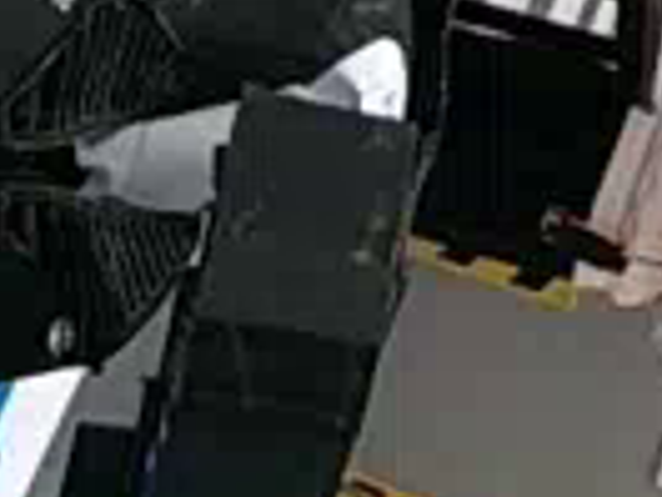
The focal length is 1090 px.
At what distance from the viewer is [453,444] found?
2.47m

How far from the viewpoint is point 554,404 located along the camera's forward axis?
2.42 meters

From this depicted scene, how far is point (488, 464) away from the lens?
2439 mm

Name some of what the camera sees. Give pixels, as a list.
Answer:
- packet (313,7)

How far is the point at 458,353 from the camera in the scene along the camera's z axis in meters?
2.51

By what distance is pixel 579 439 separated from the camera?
7.828 ft

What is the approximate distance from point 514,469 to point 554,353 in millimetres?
269

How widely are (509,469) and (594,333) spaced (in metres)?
0.35

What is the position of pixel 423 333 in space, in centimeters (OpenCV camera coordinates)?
(22.4, 19.7, 254.3)

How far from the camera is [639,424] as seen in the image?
2.35 m

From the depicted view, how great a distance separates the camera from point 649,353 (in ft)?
7.80

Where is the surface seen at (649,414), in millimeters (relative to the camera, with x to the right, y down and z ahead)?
(705, 370, 2349)

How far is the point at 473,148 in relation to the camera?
5.850ft
